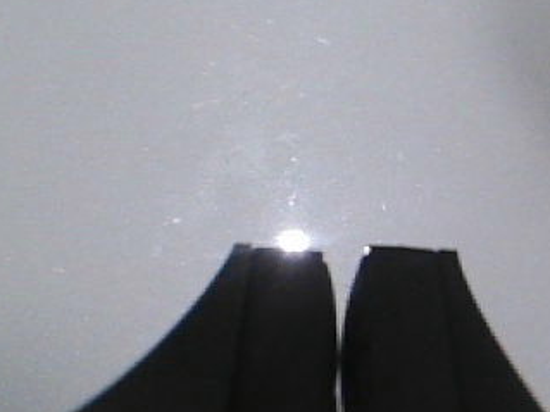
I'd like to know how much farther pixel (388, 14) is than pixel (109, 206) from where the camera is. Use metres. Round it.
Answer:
0.07
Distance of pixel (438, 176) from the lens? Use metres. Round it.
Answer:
0.42
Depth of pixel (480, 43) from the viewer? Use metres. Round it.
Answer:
0.47
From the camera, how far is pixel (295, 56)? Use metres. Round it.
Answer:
0.47
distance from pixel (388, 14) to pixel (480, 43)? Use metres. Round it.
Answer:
0.06
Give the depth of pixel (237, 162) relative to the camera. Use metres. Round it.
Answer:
0.43
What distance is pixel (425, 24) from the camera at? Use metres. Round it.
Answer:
0.48
